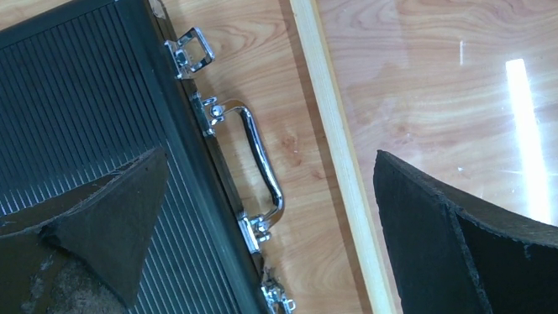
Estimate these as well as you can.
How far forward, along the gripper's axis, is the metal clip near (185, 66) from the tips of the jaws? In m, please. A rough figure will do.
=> Roughly 0.10m
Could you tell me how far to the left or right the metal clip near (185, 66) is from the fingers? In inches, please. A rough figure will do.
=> Left by 2in
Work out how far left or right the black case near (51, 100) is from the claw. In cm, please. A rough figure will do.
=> Left by 14cm
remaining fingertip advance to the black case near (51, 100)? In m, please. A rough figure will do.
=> Roughly 0.07m
